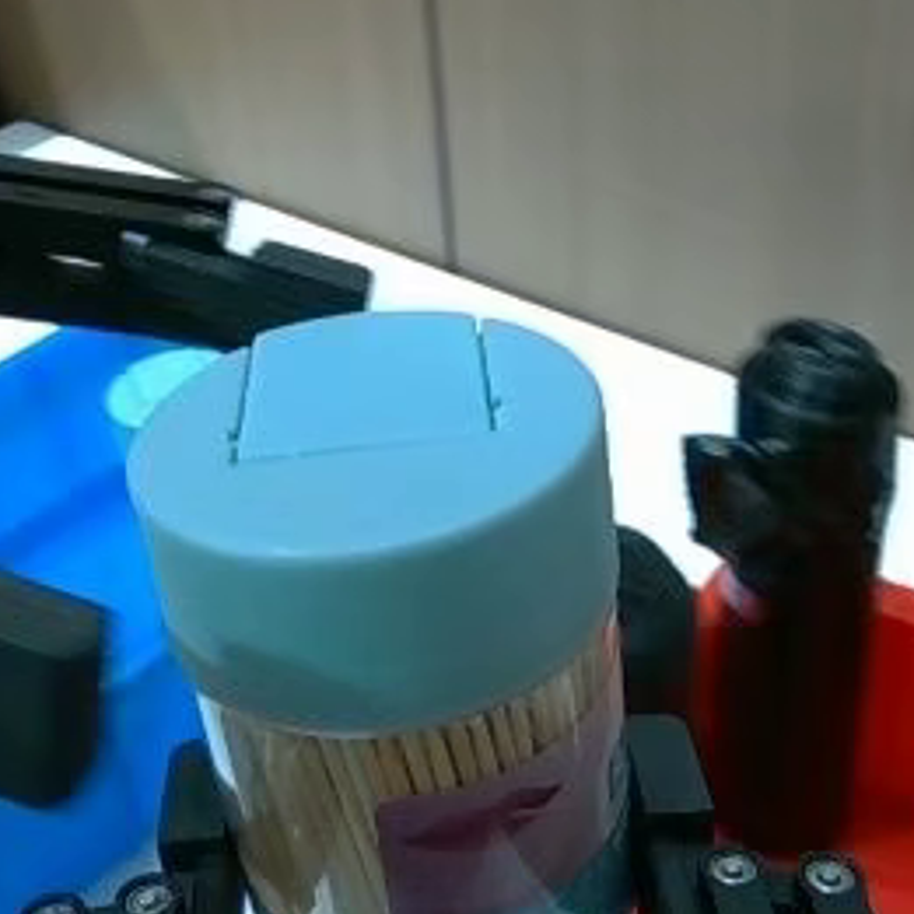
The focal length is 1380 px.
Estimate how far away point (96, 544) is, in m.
0.553
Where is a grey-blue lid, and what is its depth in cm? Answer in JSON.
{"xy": [372, 495], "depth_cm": 12.0}
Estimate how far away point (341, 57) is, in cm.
70.0
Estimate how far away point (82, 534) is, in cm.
55.9
